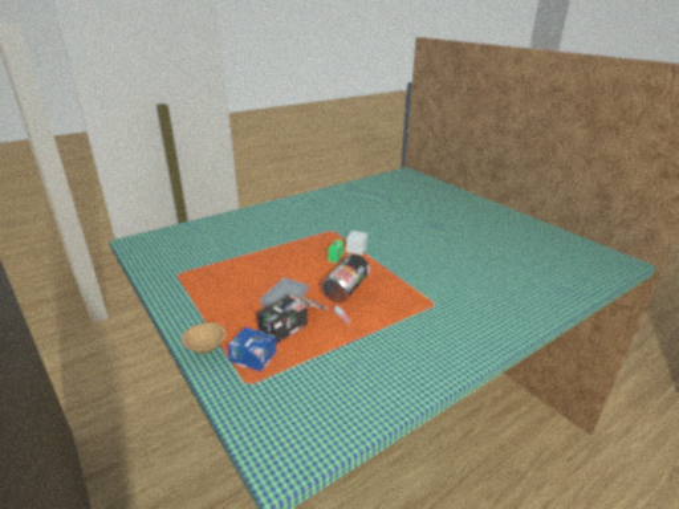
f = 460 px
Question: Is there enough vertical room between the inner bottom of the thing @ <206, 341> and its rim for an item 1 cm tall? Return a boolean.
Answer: True

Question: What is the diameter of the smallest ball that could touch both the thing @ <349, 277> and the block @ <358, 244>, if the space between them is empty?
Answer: 10 cm.

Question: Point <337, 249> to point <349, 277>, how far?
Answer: 17 cm.

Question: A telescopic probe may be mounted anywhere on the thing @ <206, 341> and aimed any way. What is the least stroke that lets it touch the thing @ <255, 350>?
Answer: 2 cm.

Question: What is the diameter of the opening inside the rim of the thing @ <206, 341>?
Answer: 7 cm.

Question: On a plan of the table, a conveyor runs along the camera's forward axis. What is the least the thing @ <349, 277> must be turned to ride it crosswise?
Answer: 64 degrees.

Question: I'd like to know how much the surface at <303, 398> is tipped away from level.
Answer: 0 degrees.

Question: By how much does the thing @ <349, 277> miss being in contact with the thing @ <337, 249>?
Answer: 6 cm.

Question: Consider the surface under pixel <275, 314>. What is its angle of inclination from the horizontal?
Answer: 1 degree.

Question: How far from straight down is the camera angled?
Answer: 60 degrees.

